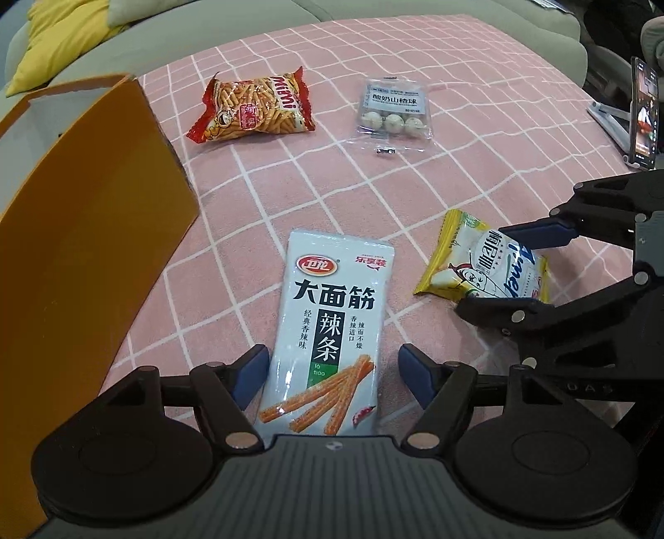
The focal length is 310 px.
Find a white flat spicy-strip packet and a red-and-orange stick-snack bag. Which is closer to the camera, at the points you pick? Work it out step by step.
White flat spicy-strip packet: at (328, 332), depth ≈ 15.8 cm
Red-and-orange stick-snack bag: at (253, 108), depth ≈ 21.3 cm
Depths: 15.8 < 21.3
Closer: white flat spicy-strip packet
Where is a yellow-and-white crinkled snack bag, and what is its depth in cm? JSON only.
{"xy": [477, 265], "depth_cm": 16.5}
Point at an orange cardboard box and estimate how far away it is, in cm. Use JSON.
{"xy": [83, 232], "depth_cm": 11.2}
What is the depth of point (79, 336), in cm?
12.5
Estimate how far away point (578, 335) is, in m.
0.093
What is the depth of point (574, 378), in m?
0.084
